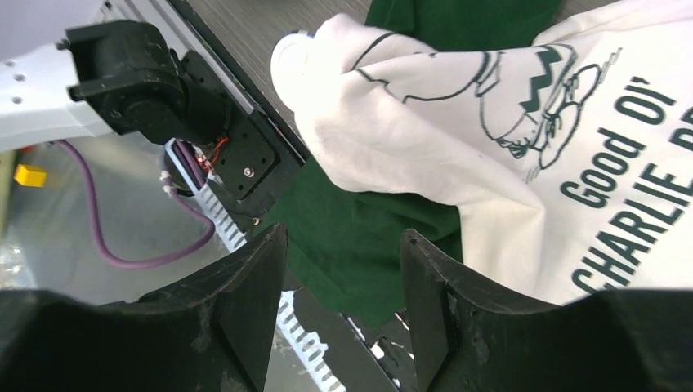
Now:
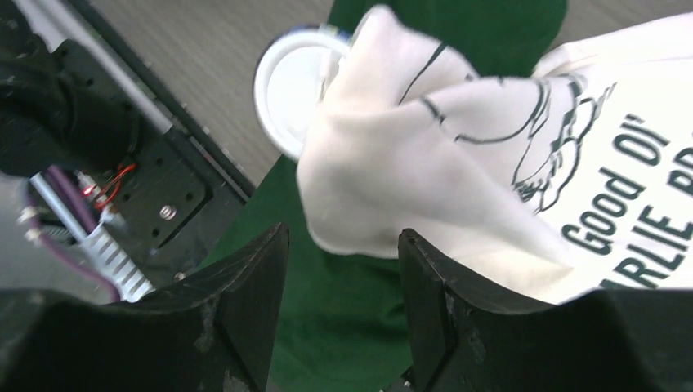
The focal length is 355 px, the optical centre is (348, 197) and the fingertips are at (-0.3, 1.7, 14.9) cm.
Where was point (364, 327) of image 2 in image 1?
[383, 260]
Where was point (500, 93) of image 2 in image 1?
[435, 65]
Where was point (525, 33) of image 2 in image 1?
[530, 9]
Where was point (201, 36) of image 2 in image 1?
[275, 38]
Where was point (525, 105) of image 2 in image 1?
[465, 70]
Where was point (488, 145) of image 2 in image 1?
[435, 102]
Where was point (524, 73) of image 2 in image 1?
[526, 44]
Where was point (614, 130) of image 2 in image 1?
[618, 92]
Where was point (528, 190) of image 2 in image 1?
[517, 147]
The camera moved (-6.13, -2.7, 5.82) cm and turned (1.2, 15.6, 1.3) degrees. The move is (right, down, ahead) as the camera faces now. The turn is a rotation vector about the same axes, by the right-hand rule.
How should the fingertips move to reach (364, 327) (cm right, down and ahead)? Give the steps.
In image 1: (383, 260)
Lens distortion: small
With the camera's turn undone = (383, 260) rotated by (-1.2, -15.6, -1.3) degrees = (287, 269)
Disparity in x = 287 − 364 = -77 px
Pixels from centre = 287 − 348 = -61 px
Depth = (focal length × move right − pixels from centre × move ahead) ÷ disparity = (355 × (-6.13) − (-61) × 5.82) ÷ (-77) = (-2176.15 − (-355.02)) ÷ (-77) = -1821.13 ÷ (-77) = 23.7 cm
Right of the camera ≈ 1.1 cm
Down from the camera ≈ 8.8 cm
From the fingertips = (right, down, depth) − fingertips = (1.1, 8.8, 23.7) − (-0.3, 1.7, 14.9) = (1.4, 7.1, 8.8) cm
Between the fingers? no
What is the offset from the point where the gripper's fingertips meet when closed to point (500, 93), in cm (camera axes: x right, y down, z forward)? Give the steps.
In image 1: (435, 65)
Lens distortion: small
With the camera's turn undone = (435, 65) rotated by (-1.2, -15.6, -1.3) degrees = (334, 76)
Disparity in x = 334 − 500 = -166 px
Pixels from centre = 334 − 348 = -14 px
Depth = (focal length × move right − pixels from centre × move ahead) ÷ disparity = (355 × (-6.13) − (-14) × 5.82) ÷ (-166) = (-2176.15 − (-81.48)) ÷ (-166) = -2094.67 ÷ (-166) = 12.6 cm
Right of the camera = (x − centre x) × depth ÷ focal length = (500 − 348) × 12.6 ÷ 355 = 5.4 cm
Down from the camera = (y − centre y) × depth ÷ focal length = (93 − 197) × 12.6 ÷ 355 = -3.7 cm
From the fingertips = (right, down, depth) − fingertips = (5.4, -3.7, 12.6) − (-0.3, 1.7, 14.9) = (5.7, -5.4, -2.3) cm
Between the fingers? no
